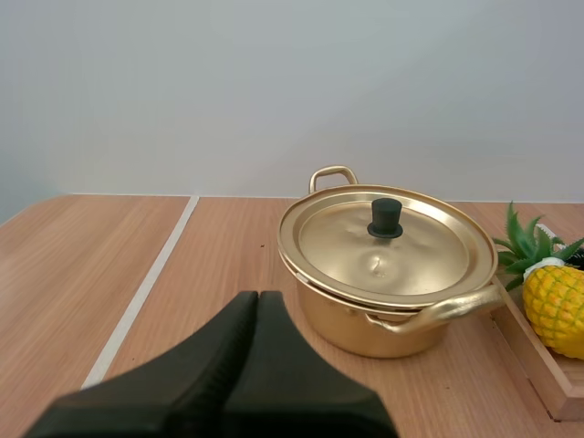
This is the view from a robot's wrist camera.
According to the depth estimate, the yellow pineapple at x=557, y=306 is 0.24 m from the camera.
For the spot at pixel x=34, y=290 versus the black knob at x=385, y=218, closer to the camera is the black knob at x=385, y=218.
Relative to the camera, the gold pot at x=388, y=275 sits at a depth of 0.25 m.
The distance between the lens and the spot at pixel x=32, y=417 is 0.23 m.
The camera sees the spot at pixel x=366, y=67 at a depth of 0.41 m.
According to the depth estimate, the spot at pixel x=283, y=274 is 0.36 m from the camera.
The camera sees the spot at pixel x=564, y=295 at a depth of 0.25 m.
